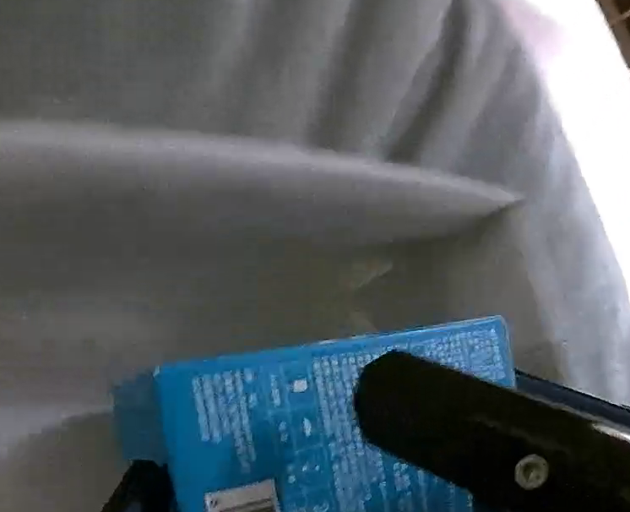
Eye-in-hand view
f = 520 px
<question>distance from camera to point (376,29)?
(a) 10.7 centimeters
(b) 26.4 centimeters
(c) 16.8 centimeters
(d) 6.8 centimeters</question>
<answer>b</answer>
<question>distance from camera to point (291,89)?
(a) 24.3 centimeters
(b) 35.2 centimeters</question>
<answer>a</answer>
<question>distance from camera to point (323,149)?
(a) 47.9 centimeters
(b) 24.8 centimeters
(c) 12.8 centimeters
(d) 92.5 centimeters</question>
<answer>b</answer>
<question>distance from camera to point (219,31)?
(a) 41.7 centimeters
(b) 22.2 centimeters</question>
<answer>b</answer>
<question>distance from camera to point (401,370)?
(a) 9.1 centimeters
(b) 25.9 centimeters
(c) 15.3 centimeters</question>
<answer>a</answer>
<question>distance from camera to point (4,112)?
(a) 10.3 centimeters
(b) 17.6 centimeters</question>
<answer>b</answer>
